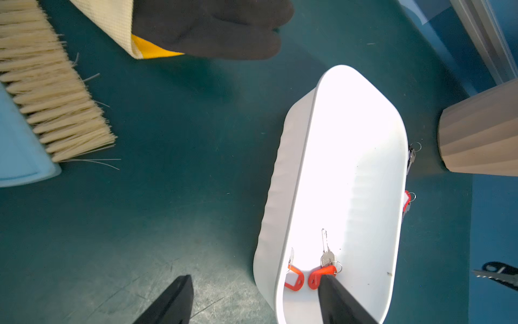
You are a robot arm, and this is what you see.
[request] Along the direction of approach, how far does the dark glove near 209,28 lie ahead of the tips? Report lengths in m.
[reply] 0.11 meters
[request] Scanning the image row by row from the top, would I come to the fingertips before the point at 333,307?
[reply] yes
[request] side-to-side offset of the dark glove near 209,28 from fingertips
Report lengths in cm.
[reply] 4 centimeters to the left
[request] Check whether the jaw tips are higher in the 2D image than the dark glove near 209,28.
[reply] no
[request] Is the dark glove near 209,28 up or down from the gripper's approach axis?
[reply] up
